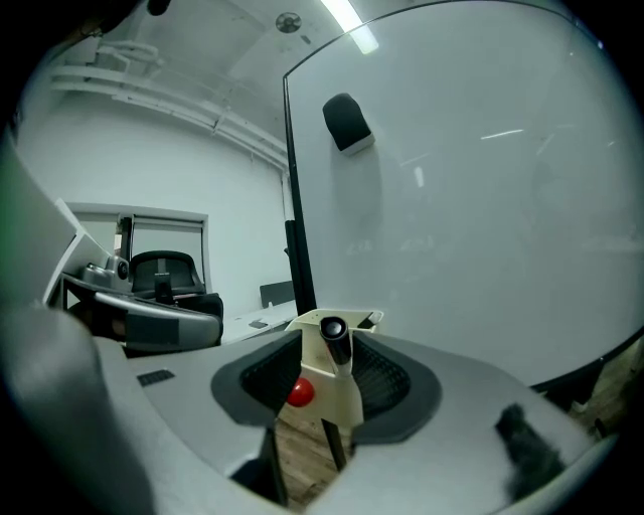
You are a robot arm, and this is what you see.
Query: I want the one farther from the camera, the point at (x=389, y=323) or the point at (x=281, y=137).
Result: point at (x=281, y=137)
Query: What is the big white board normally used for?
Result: writing and drawing on
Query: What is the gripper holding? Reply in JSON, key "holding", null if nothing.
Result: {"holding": null}
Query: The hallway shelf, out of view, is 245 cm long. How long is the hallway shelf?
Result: 245 cm
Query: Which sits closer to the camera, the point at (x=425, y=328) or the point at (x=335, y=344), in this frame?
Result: point at (x=335, y=344)
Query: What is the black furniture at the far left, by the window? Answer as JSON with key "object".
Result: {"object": "office chair"}
